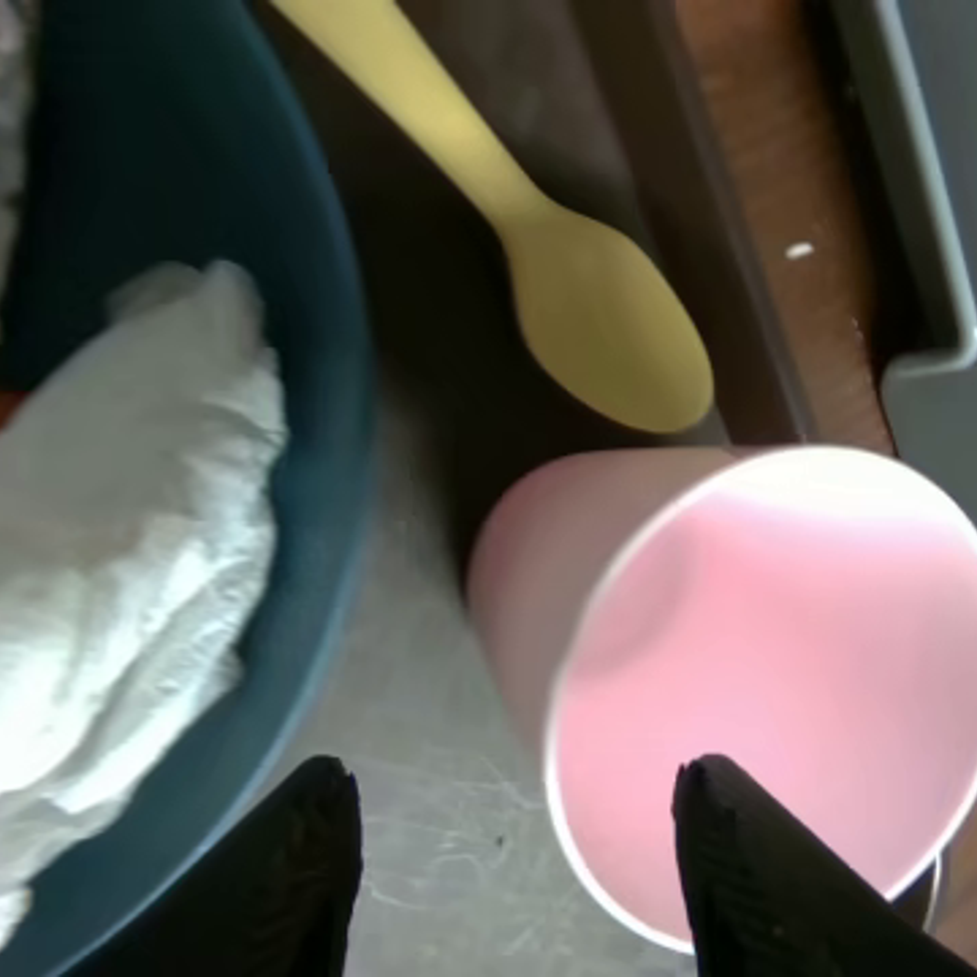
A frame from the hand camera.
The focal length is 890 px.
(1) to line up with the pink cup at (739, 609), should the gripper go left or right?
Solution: Right.
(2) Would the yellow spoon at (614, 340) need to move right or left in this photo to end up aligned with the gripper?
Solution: Left.
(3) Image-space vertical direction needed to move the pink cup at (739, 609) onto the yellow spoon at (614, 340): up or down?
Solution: Up.
